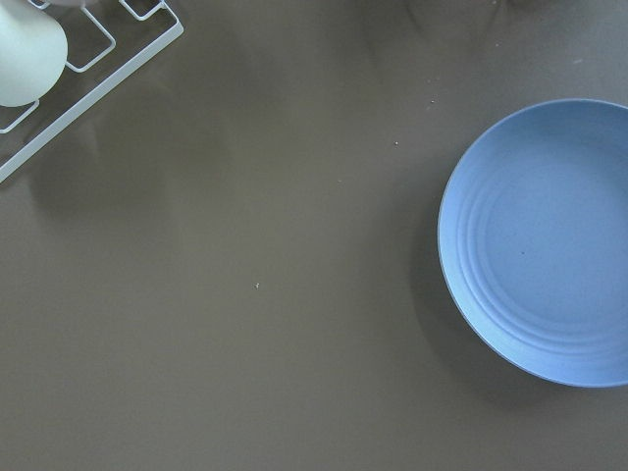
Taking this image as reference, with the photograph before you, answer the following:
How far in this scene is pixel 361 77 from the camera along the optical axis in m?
0.405

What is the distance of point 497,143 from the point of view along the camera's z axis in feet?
1.228

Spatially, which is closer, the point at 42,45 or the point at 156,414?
the point at 42,45

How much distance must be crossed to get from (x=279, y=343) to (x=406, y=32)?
295 millimetres

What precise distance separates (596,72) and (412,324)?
273 millimetres

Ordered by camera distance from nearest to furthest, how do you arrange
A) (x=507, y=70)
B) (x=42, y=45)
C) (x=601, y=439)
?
1. (x=42, y=45)
2. (x=601, y=439)
3. (x=507, y=70)

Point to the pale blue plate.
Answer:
(549, 245)

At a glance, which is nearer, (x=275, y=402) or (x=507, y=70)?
(x=275, y=402)

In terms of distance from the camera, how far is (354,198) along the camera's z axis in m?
0.392

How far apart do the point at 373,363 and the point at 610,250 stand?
21.6cm

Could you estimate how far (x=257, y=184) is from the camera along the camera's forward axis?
0.397m

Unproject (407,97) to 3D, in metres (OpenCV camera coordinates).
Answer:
(0.082, -0.124, 0.401)

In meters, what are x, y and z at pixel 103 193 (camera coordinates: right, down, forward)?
(-0.186, -0.039, 0.402)

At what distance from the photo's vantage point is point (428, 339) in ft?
1.230

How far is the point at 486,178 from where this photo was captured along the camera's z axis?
382mm

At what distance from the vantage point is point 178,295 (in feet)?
1.273

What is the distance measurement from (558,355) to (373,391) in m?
0.148

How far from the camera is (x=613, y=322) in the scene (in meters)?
0.364
